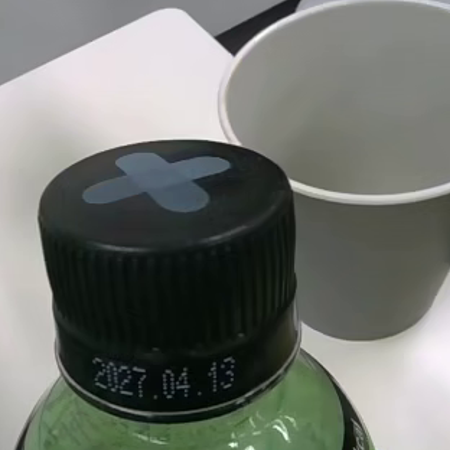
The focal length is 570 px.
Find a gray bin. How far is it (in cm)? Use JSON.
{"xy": [394, 217], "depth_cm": 34.0}
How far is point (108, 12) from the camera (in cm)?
180.3
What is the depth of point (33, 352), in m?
0.580
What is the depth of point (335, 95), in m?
0.500
